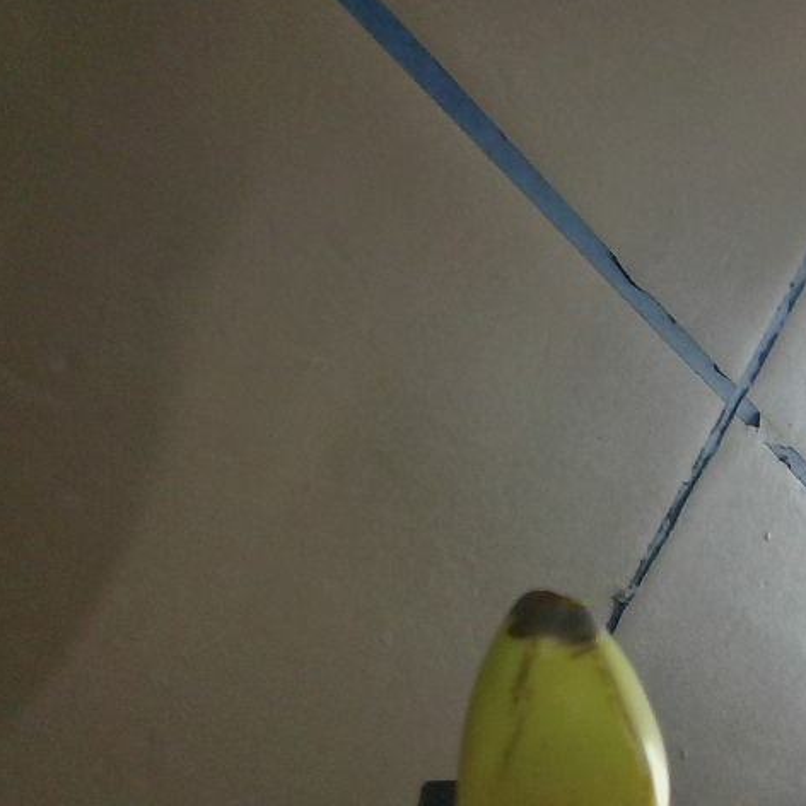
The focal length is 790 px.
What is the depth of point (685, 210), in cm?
33.9
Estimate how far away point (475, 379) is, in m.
0.296
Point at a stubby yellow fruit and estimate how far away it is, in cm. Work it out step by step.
Pixel: (562, 730)
Endpoints: (472, 698), (646, 698)
Apparent size = 646 - 472 = 174 px
Actual size ≈ 2.7 cm
Distance = focal length · actual size / apparent size = 790 · 2.7 / 174 = 12.3 cm
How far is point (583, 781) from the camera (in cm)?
11.7
